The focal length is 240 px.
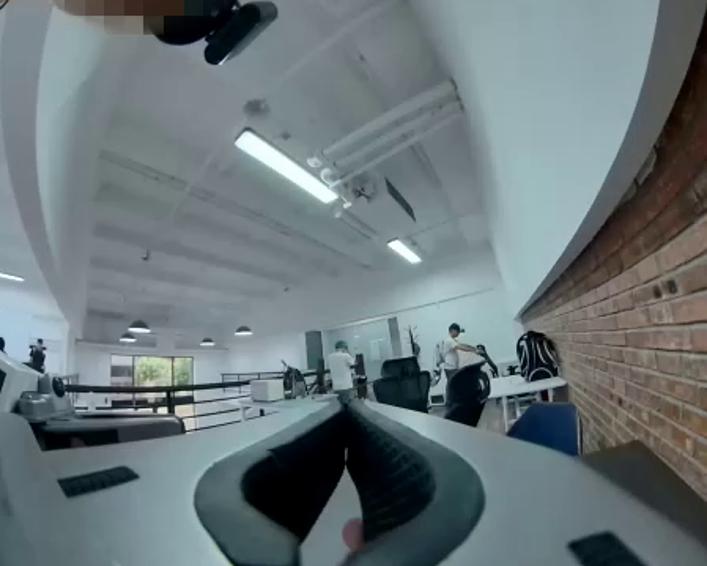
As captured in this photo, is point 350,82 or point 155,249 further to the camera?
point 155,249

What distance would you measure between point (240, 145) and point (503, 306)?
5.013 metres

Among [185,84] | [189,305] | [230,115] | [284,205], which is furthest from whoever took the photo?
[189,305]

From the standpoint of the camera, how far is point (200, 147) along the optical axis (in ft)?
6.662

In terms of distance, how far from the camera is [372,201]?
101.98 inches

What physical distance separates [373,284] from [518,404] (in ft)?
14.123

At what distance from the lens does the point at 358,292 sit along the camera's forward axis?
18.856 ft

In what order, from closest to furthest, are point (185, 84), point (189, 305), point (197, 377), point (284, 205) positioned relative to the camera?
point (185, 84), point (284, 205), point (197, 377), point (189, 305)

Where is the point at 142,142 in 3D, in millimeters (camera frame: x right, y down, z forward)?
(-2146, -1444, 1742)

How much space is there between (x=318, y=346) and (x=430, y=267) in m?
3.158

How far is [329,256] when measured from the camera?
5.244 m

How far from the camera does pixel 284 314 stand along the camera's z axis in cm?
586.5

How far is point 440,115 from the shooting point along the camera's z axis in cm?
157.8

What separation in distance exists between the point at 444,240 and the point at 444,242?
5.6 centimetres

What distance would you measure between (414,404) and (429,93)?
97.99 inches

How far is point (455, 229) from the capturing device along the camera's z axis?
4310 mm

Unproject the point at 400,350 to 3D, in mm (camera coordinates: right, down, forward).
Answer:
(1087, 1553, 5316)

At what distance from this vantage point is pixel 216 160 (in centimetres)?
229.7

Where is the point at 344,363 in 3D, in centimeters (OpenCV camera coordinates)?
(-14.8, 129.3, 372.3)

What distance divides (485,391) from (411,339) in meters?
4.290

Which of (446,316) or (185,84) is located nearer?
(185,84)

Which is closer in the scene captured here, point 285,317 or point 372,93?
point 372,93

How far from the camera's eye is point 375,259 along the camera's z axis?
564.3 cm
